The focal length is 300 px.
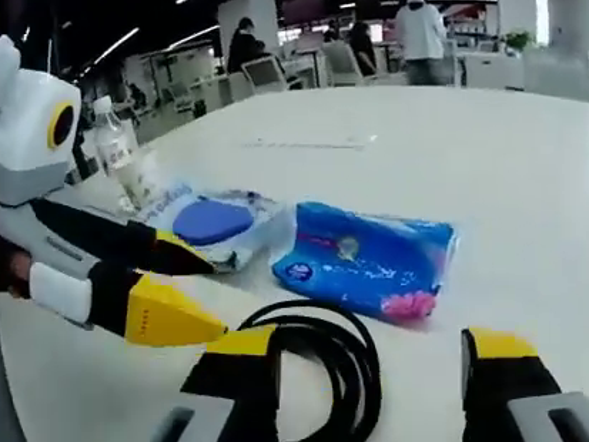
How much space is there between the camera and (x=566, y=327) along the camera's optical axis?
126 millimetres

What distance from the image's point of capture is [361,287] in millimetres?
206

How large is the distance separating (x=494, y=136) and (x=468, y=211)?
254 mm

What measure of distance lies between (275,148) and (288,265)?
330mm

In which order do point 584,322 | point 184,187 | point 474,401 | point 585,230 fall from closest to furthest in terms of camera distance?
point 474,401 → point 584,322 → point 585,230 → point 184,187

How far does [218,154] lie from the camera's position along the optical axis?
0.577 m

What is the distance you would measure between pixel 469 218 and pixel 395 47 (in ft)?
11.256

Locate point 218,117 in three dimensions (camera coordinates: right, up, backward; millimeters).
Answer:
(-265, 333, -939)

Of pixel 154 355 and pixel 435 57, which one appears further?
pixel 435 57

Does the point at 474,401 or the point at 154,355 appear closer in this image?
the point at 474,401

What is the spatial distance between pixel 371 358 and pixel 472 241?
142 mm

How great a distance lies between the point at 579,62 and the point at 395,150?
1.810 m

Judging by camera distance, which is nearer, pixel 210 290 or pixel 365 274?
pixel 365 274

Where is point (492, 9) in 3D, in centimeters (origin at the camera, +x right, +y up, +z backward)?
(341.5, 397.3, -358.6)

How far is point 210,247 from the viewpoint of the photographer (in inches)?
11.53

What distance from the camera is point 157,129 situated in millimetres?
5008

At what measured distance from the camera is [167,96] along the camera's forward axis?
523.6 centimetres

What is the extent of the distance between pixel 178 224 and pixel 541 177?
444 millimetres

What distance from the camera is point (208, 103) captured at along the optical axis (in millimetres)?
4357

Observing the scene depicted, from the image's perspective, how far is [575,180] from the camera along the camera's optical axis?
250mm

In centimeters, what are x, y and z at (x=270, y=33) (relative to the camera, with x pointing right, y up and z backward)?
(-72.2, 387.3, -543.5)

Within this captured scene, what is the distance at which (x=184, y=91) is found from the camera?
4.854m

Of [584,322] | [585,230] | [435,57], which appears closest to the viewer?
[584,322]
